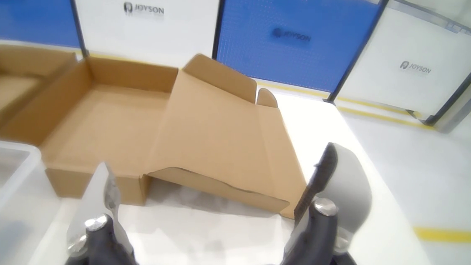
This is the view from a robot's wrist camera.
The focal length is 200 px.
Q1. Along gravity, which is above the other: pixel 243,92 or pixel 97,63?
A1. Pixel 97,63

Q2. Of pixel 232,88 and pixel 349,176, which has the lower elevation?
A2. Pixel 232,88

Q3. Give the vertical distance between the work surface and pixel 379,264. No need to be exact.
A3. Approximately 0 millimeters

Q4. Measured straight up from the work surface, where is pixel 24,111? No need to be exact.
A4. Approximately 61 millimeters

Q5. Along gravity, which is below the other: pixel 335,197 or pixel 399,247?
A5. Pixel 399,247

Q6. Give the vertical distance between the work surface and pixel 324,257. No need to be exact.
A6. Approximately 210 millimeters

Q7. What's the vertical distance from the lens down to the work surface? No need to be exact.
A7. Approximately 273 millimeters

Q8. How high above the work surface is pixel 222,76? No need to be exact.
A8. Approximately 63 millimeters

